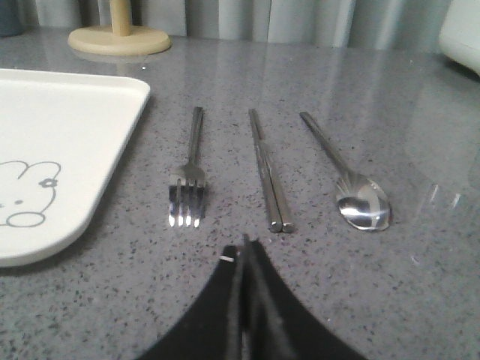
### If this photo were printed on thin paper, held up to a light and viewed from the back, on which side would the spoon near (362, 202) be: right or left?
Left.

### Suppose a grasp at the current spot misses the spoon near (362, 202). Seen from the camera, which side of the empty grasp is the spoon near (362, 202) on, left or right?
Right.

